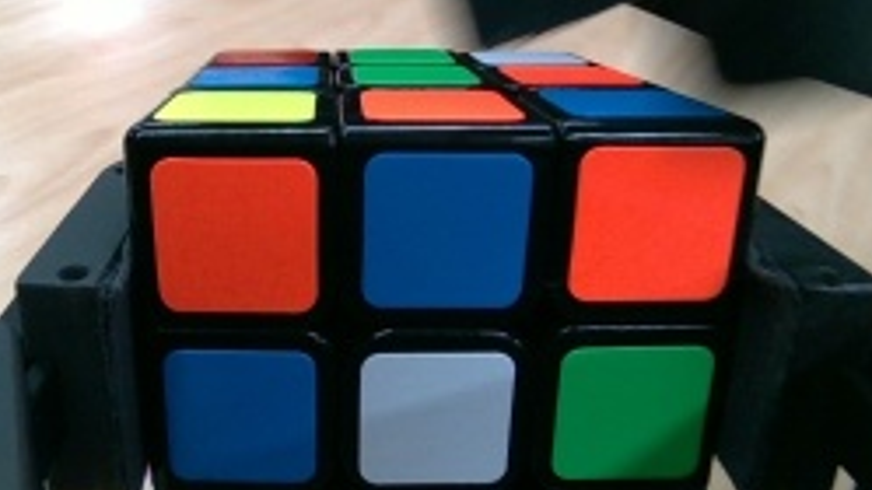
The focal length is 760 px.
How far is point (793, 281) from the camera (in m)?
0.07
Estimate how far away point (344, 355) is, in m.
0.08
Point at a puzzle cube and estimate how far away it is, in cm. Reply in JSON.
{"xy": [443, 299], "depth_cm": 7.6}
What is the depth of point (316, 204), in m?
0.07
